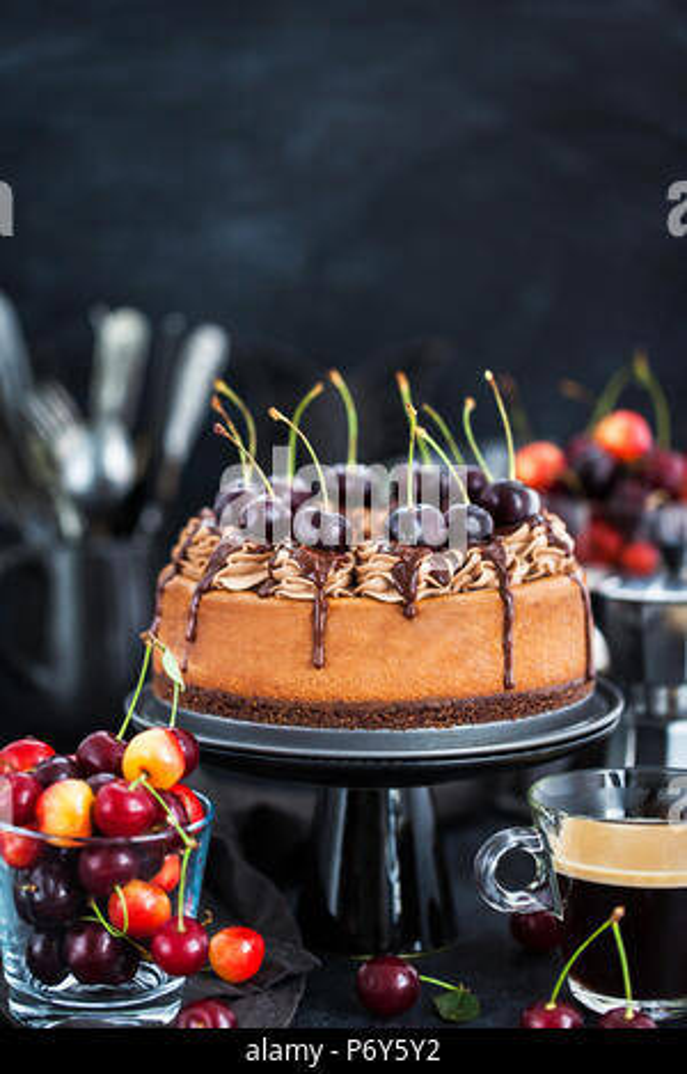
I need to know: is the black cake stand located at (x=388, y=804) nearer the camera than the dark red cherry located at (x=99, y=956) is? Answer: no
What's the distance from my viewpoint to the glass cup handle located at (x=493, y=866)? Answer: 764 mm
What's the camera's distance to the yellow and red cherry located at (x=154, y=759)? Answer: 720 mm
